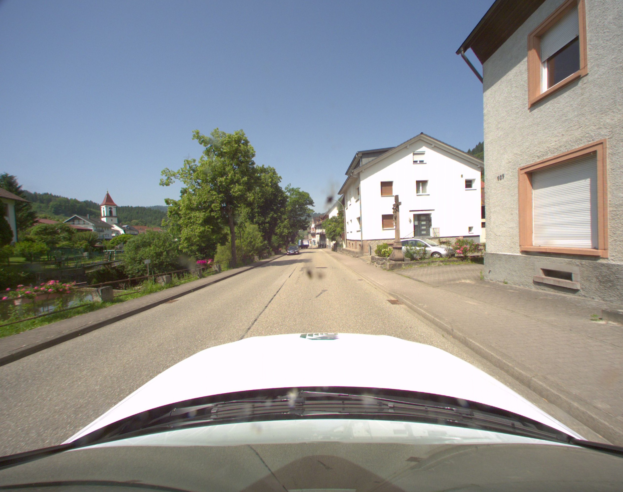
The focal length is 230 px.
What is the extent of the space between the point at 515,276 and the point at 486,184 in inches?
115

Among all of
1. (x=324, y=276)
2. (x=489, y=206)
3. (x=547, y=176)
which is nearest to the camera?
(x=547, y=176)

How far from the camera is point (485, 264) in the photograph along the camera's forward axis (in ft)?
24.9

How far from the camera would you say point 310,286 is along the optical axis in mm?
8584

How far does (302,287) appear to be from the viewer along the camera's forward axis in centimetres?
858

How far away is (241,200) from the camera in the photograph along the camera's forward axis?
15.9m

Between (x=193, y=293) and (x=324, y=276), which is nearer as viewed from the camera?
(x=193, y=293)

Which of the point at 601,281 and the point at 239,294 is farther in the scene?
the point at 239,294

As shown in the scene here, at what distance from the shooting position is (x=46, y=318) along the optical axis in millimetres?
5261

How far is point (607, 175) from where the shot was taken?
442 cm

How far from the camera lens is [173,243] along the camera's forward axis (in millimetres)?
31327

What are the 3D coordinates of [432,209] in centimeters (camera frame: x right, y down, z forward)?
(1065, -317, 2124)

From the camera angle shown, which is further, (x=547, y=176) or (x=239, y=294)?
(x=239, y=294)

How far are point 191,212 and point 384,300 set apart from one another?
46.1 ft

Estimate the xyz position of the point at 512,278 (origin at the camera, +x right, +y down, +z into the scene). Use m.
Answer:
(5.56, 0.94, 6.61)

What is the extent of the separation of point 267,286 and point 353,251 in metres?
14.5

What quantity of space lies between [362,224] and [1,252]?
27.8 m

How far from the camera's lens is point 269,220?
3431 cm

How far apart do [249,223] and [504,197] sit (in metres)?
30.9

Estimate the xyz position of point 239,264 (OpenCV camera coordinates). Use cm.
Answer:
(-599, 157, 1839)

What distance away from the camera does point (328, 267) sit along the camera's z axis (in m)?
15.9

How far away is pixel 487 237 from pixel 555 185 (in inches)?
90.1

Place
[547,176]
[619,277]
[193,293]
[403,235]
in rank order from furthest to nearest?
[403,235]
[193,293]
[547,176]
[619,277]
